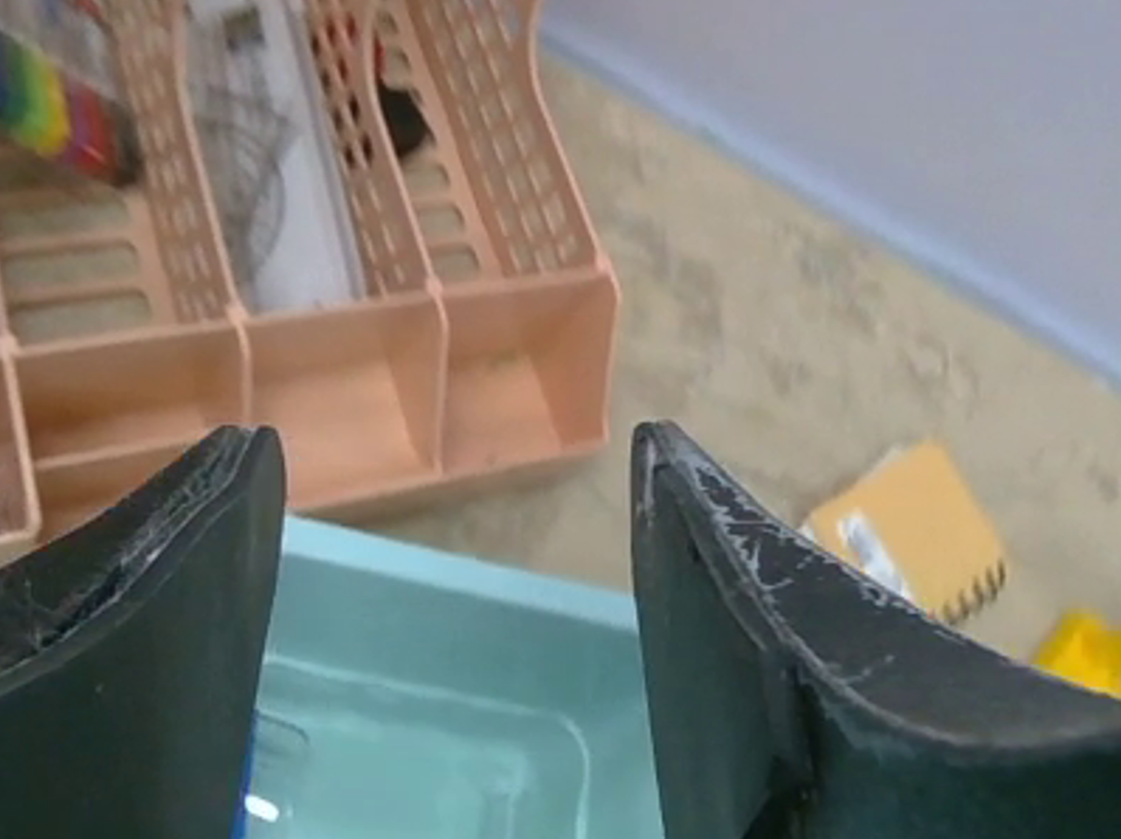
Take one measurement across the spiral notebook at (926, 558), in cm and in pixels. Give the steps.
Real span ≈ 8.5 cm
Endpoints: (864, 476), (969, 616)
Span in the image = sqrt((969 - 864)^2 + (616 - 476)^2) = 175 px
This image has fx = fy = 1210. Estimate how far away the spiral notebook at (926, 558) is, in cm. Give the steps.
Depth = focal length * real span / span in the image = 1210 * 8.5 / 175 = 58.8 cm
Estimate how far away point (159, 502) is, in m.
0.11
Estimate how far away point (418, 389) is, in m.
0.50
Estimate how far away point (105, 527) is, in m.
0.10
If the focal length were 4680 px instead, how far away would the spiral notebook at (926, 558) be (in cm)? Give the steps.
Depth = focal length * real span / span in the image = 4680 * 8.5 / 175 = 227.3 cm
